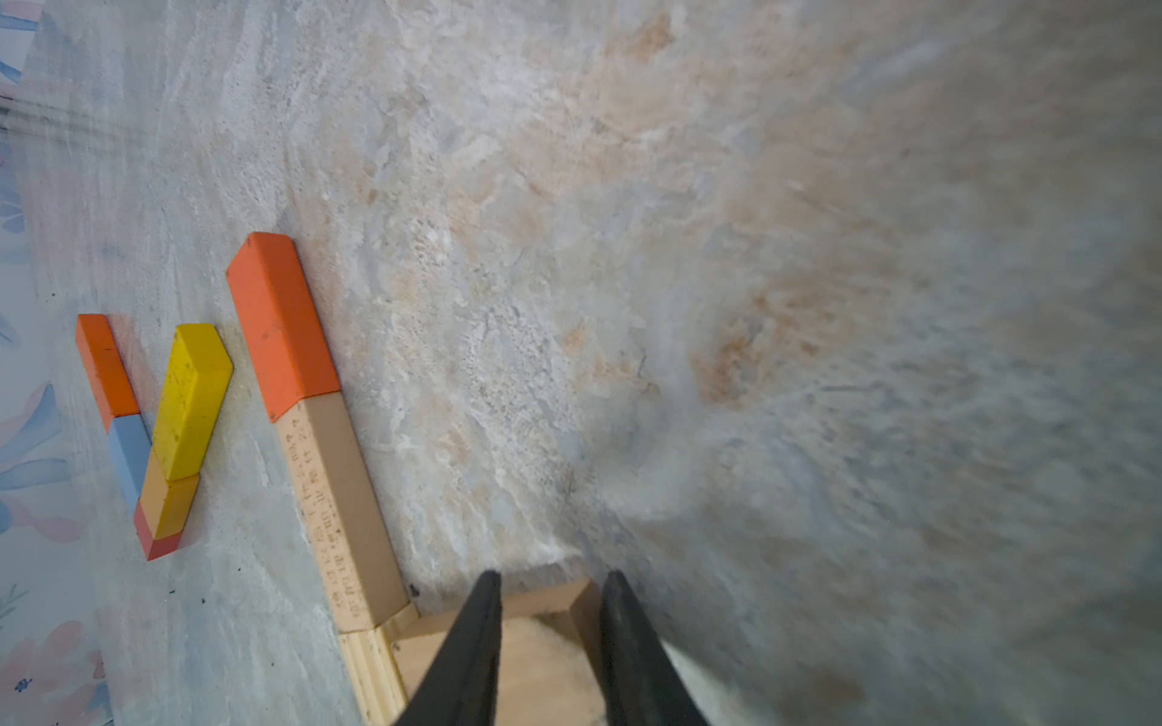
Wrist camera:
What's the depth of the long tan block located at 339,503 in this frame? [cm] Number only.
13.7

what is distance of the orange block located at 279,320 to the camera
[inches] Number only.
5.6

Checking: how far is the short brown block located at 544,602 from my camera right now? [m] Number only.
0.101

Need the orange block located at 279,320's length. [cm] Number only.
6.0

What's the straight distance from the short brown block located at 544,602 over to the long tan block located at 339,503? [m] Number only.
0.080

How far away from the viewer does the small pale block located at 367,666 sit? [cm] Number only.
13.5

